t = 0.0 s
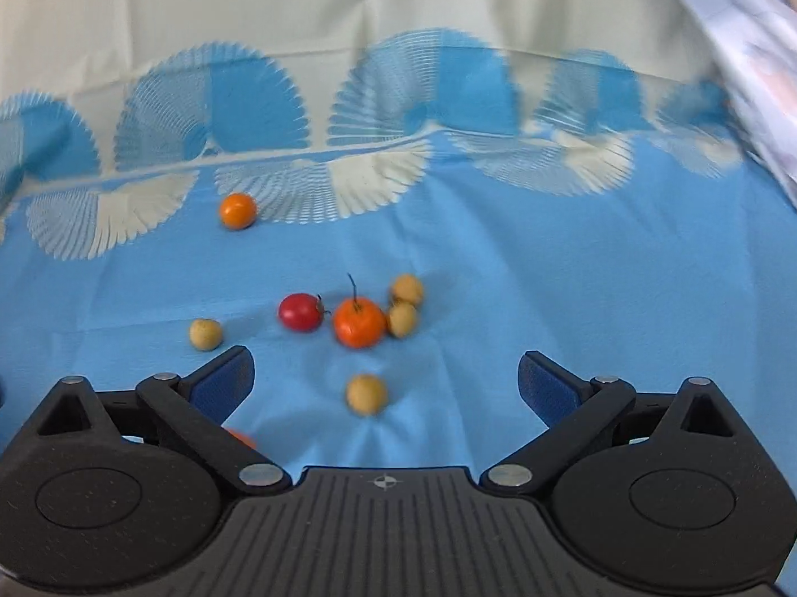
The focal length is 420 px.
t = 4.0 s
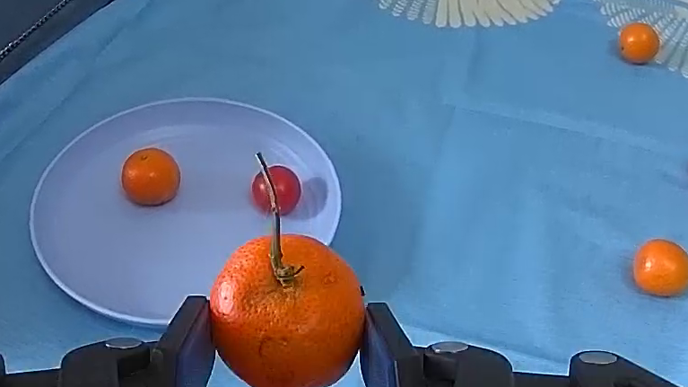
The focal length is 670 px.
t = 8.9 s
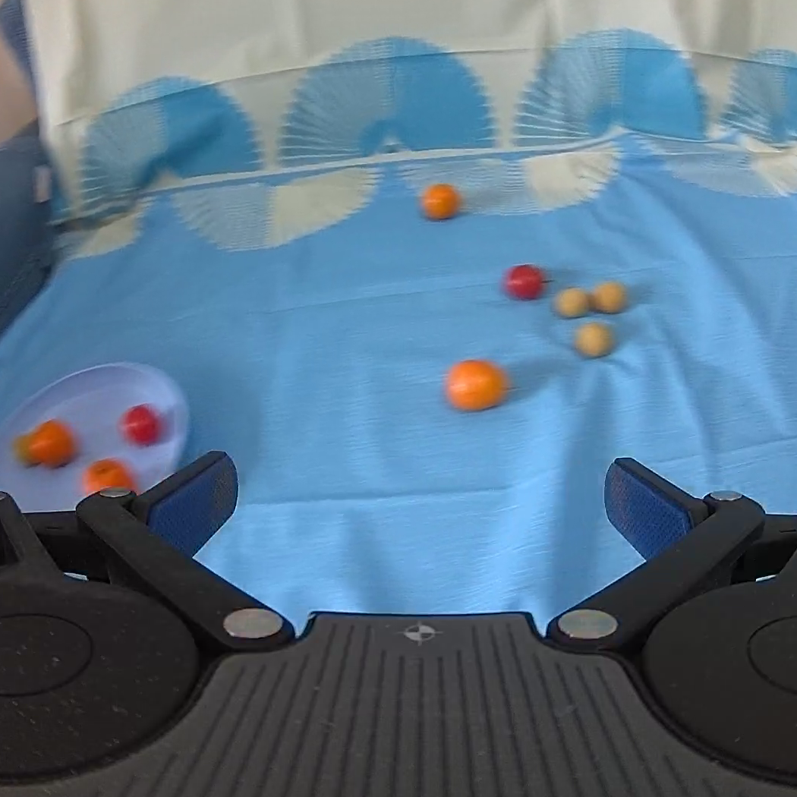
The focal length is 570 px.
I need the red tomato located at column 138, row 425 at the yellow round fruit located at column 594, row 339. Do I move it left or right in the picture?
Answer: right
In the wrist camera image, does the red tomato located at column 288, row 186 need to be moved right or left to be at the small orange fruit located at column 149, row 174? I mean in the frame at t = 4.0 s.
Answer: left
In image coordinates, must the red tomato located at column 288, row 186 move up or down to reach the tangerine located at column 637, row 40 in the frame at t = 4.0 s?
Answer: up
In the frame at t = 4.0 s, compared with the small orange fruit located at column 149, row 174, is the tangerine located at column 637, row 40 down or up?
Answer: up
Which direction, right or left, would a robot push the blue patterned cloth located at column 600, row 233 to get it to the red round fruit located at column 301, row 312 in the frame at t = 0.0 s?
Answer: left
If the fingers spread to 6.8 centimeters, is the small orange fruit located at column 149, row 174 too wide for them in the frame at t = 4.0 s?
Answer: no
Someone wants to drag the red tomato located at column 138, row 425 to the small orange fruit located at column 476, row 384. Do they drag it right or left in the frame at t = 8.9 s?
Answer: right
